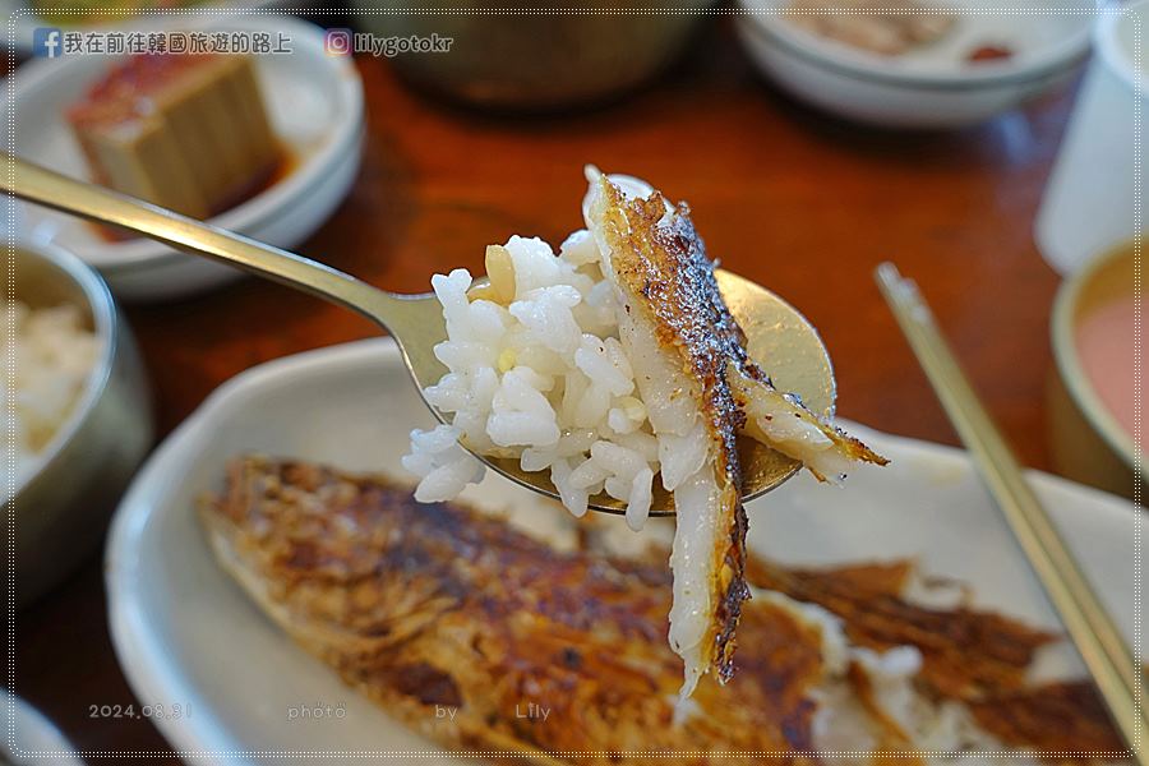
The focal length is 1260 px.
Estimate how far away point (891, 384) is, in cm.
30.0
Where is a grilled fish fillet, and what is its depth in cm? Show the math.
Position in the image: (701, 406)
Opposite edges: (655, 192), (732, 674)
Size in pixels = √((732 - 655)² + (674 - 192)²) = 488 px
Real size ≈ 7.0 cm
Depth = focal length · real size / size in pixels = 1260 · 7.0 / 488 = 18.1 cm
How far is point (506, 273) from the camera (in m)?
0.195
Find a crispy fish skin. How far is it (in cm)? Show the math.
Position in the image: (704, 359)
Opposite edges: (650, 198), (730, 677)
Size in pixels = √((730 - 650)² + (677 - 198)²) = 486 px
Real size ≈ 7.1 cm
Depth = focal length · real size / size in pixels = 1260 · 7.1 / 486 = 18.4 cm
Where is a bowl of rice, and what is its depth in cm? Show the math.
Position in the image: (64, 414)
Opposite edges: (61, 580), (67, 253)
Size in pixels = √((67 - 61)² + (580 - 253)²) = 327 px
Real size ≈ 6.8 cm
Depth = focal length · real size / size in pixels = 1260 · 6.8 / 327 = 26.2 cm
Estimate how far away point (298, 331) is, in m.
0.320
